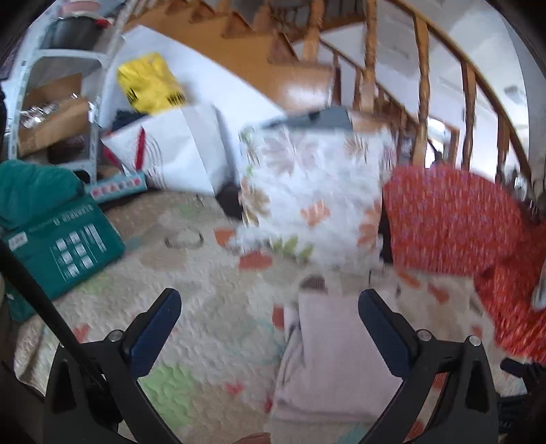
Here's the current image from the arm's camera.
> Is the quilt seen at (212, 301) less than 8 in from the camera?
No.
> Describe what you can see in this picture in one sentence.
Two dark grippers reach over a pale pink piece of fabric on a floral cloth, with a pillow, a red patterned fabric, bags and a wooden stair railing behind.
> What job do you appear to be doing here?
I appear to be handling or folding a pale pink garment laid on a floral cloth.
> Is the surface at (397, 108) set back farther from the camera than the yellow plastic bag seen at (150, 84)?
Yes.
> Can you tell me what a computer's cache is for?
A cache keeps frequently used data close at hand so it can be fetched more quickly.
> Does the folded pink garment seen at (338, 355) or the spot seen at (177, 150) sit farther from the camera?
spot seen at (177, 150)
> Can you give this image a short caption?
Two grippers over pink fabric on floral cloth
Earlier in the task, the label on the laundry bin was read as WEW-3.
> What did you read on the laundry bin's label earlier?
The laundry bin's label read WEW-3.
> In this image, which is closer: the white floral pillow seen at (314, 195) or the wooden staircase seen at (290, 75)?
white floral pillow
